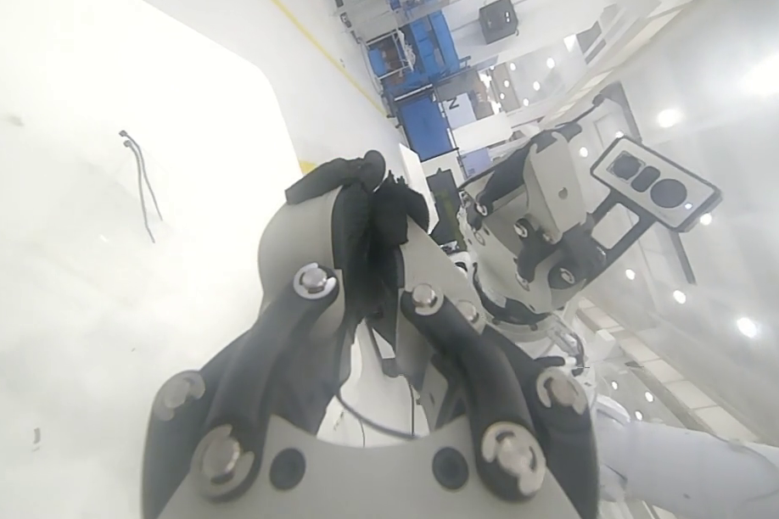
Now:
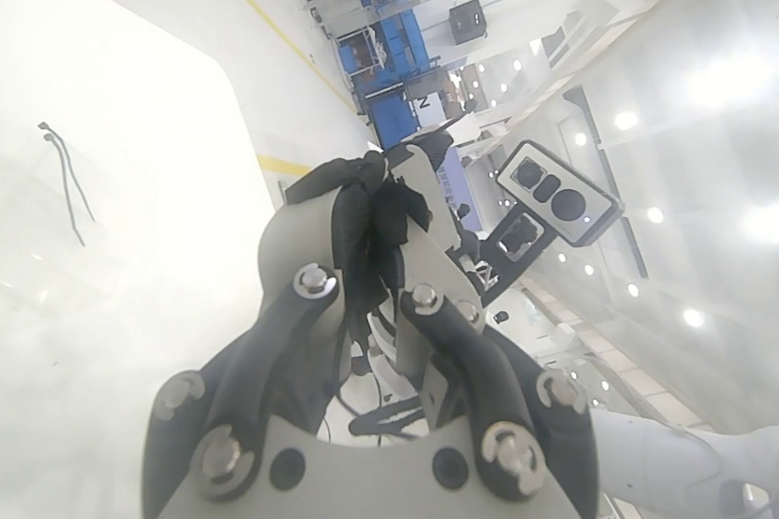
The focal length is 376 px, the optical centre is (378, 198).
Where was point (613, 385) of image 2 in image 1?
[658, 396]
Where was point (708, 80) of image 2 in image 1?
[762, 72]
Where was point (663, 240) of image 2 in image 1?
[712, 243]
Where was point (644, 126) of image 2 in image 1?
[689, 123]
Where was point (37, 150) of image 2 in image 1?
[118, 156]
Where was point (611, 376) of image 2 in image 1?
[656, 387]
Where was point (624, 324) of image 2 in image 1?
[670, 331]
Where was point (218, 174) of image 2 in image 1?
[265, 176]
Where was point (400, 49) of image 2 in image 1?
[430, 51]
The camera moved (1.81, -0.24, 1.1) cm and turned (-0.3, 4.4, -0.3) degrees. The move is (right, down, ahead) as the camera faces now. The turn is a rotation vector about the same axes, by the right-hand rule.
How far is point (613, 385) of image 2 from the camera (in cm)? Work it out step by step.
Same point in image 1: (658, 396)
Lens distortion: small
With the camera's turn undone = (658, 396) rotated by (0.3, -4.4, 0.3) degrees = (614, 385)
Shift in x = 614 − 613 = 1 px, too small to triangulate
Estimated depth ≈ 619.4 cm
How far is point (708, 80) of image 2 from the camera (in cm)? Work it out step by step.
Same point in image 1: (762, 72)
Lens distortion: small
With the camera's turn undone = (762, 72) rotated by (0.3, -4.4, 0.3) degrees = (708, 81)
Shift in y = 81 − 80 = 1 px, too small to triangulate
Estimated depth ≈ 423.6 cm
